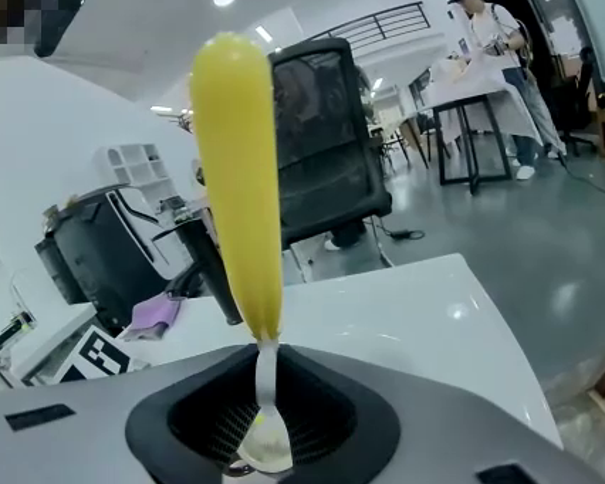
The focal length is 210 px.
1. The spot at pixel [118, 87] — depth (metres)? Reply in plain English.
Along the camera's viewing axis, the spot at pixel [118, 87] is 3.347 m out.
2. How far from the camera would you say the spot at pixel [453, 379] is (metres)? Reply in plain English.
The z-distance from the camera to the spot at pixel [453, 379] is 0.157 m.
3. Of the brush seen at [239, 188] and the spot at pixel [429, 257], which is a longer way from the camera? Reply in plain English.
Of the brush seen at [239, 188] and the spot at pixel [429, 257], the more remote from the camera is the spot at pixel [429, 257].
